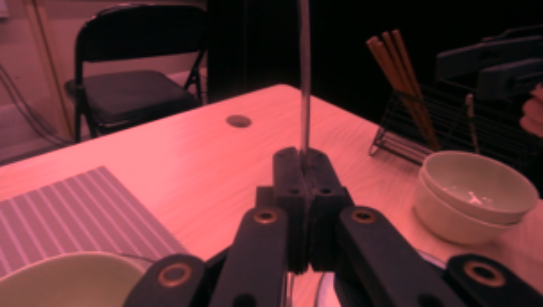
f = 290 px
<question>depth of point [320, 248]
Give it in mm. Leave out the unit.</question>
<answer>69</answer>
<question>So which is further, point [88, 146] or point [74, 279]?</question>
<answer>point [88, 146]</answer>
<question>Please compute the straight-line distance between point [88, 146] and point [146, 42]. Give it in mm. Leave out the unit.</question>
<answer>582</answer>
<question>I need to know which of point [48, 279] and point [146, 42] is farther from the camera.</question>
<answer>point [146, 42]</answer>
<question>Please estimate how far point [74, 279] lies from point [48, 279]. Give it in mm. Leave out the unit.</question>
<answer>15</answer>
